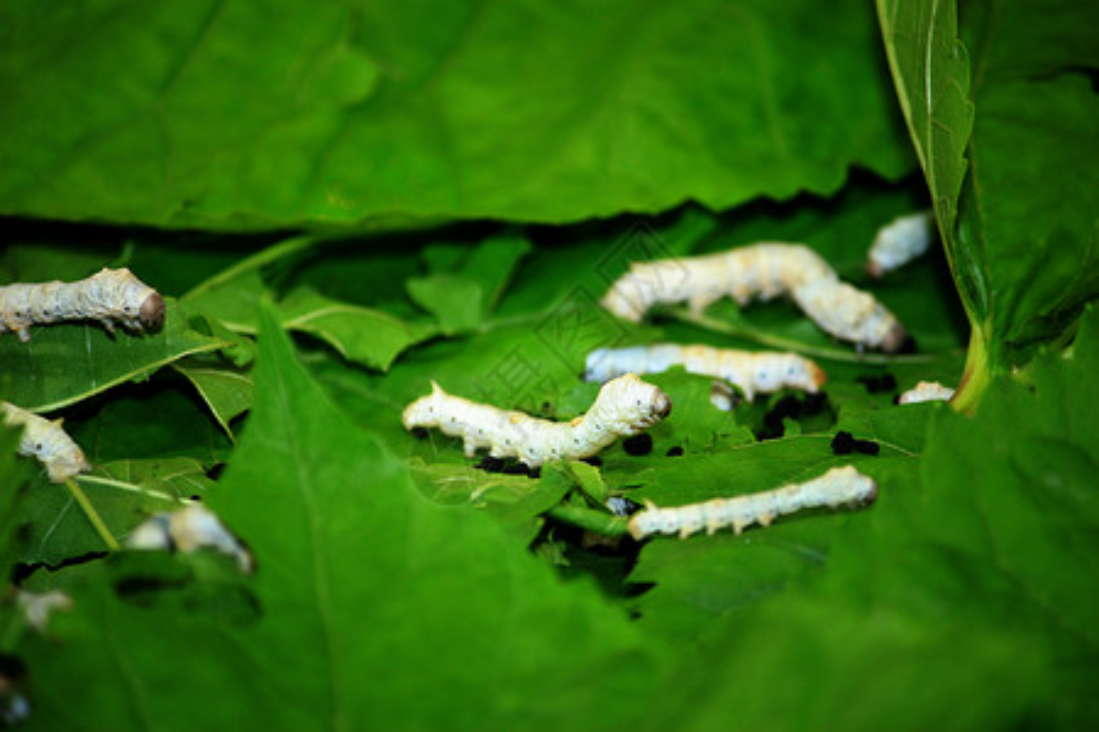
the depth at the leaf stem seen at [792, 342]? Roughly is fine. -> About 29 cm
